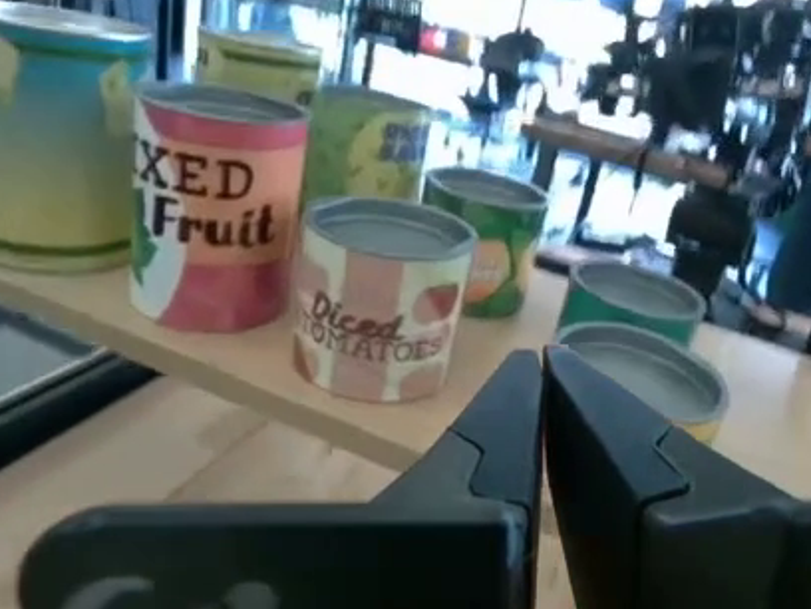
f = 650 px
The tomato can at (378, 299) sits 21.7cm from the camera.
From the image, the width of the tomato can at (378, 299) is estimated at 6.0cm.
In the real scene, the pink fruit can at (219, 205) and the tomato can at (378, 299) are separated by 7.1cm, point to point.
